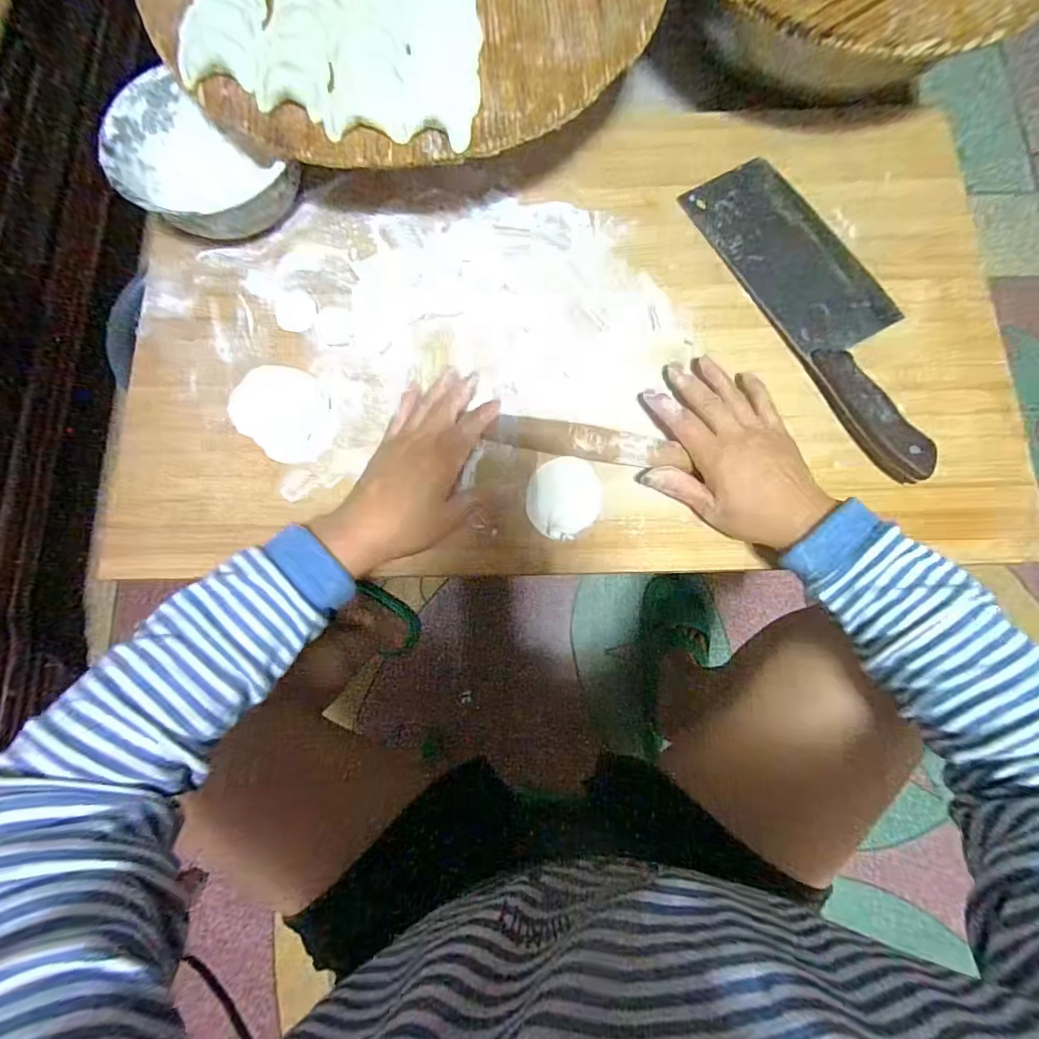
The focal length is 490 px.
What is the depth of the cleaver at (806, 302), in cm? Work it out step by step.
Edges: (718, 176), (936, 469)
Actual size ≈ 31.8 cm
Size in the image = √((936 − 718)² + (469 − 176)²) = 365 px
Distance from the camera = focal length × actual size / size in the image = 490 × 31.8 / 365 = 42.7 cm
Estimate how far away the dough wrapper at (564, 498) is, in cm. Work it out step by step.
Edges: (563, 457), (563, 541)
Actual size ≈ 6.9 cm
Size in the image = 541 − 457 = 84 px
Distance from the camera = focal length × actual size / size in the image = 490 × 6.9 / 84 = 40.2 cm
